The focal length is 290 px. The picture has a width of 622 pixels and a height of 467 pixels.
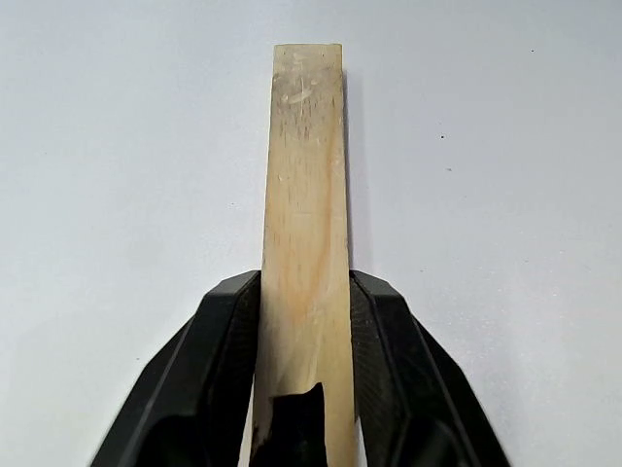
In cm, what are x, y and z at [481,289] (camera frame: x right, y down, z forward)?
(6.4, 1.3, 11.0)

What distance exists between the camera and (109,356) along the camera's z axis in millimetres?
103

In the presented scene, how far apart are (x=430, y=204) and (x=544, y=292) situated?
0.173 feet

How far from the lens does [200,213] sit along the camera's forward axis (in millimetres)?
122

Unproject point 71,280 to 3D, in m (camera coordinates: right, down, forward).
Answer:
(-0.090, 0.010, 0.111)

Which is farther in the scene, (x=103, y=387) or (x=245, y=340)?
(x=103, y=387)

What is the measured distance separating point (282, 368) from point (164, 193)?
0.292 feet

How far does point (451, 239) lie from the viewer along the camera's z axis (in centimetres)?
11.7

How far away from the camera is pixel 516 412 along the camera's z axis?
3.83 inches

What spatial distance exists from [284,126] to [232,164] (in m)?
0.031

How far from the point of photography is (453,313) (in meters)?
0.108

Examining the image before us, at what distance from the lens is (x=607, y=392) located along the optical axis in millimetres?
99

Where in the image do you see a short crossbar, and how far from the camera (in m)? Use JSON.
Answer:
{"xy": [305, 166], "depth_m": 0.106}

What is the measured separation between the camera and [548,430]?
9.5 centimetres

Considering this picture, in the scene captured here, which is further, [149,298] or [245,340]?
[149,298]

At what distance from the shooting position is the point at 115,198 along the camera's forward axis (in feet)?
0.402

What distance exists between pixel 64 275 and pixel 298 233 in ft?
0.301
